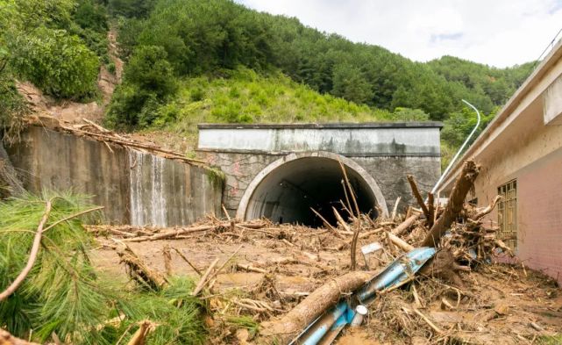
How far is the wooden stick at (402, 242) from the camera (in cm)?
618.8
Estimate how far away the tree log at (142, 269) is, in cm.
315.8
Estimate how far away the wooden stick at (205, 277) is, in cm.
304.7
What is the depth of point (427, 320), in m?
4.254
